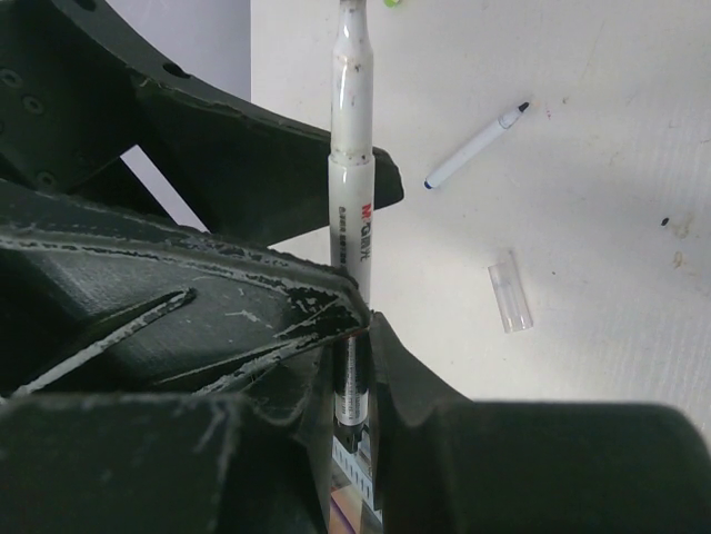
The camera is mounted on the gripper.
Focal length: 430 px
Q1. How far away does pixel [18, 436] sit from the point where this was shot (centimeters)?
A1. 3.2

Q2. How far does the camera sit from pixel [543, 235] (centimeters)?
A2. 22.8

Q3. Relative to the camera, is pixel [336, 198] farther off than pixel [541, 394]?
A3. No.

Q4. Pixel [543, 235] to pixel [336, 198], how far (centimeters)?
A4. 16.9

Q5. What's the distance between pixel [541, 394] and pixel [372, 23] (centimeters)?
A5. 29.4

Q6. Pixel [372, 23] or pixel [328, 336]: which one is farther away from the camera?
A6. pixel [372, 23]

